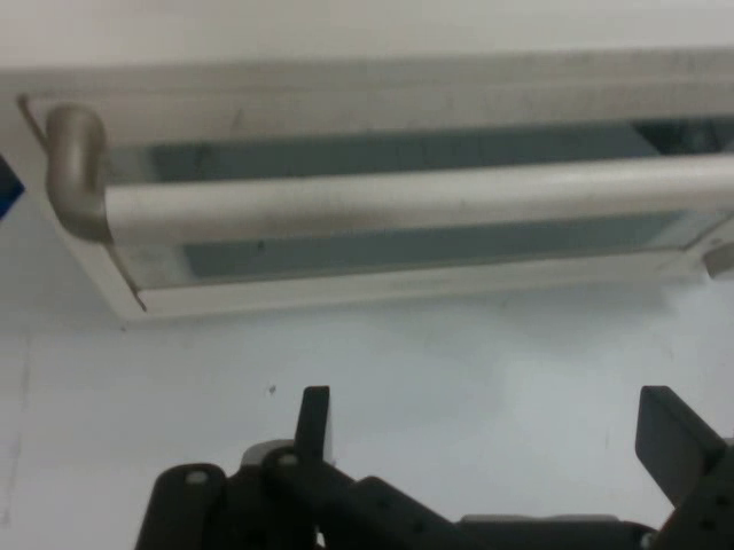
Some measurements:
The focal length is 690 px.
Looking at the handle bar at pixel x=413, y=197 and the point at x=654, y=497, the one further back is the point at x=654, y=497.
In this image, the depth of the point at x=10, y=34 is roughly twenty-four centimetres.
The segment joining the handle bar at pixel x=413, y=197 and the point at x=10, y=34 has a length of fifteen centimetres.
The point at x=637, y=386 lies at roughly fifty-six centimetres from the camera.
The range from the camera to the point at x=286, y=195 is twenty-six centimetres.
